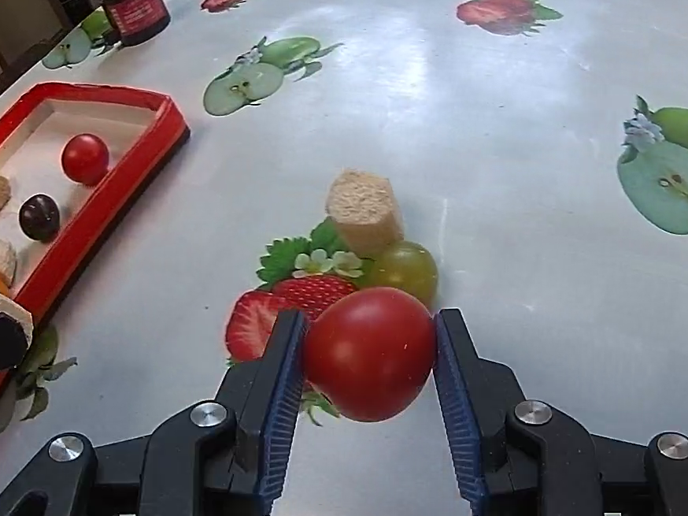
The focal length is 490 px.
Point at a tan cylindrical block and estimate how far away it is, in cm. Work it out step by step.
Pixel: (364, 211)
Edges: (335, 227), (394, 195)
Size in pixels = sqrt((394 - 335)^2 + (227 - 195)^2) = 67 px
True size: about 2.5 cm
Distance = focal length * true size / size in pixels = 490 * 2.5 / 67 = 18.3 cm
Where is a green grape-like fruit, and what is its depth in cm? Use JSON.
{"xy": [411, 270], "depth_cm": 17.2}
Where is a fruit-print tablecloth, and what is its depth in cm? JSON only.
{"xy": [512, 128], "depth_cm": 23.7}
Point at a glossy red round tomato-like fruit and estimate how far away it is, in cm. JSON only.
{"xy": [371, 353], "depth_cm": 10.4}
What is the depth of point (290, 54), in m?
0.327
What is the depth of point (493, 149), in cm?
23.0
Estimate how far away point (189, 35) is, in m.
0.394
